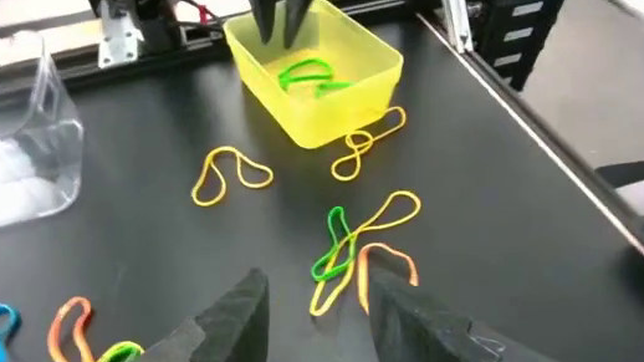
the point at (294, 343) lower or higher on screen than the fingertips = Lower.
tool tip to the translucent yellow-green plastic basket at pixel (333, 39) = 44.2 cm.
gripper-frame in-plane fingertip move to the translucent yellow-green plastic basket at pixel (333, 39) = Right 4.9 cm / up 9.0 cm.
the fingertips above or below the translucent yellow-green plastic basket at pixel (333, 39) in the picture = Below.
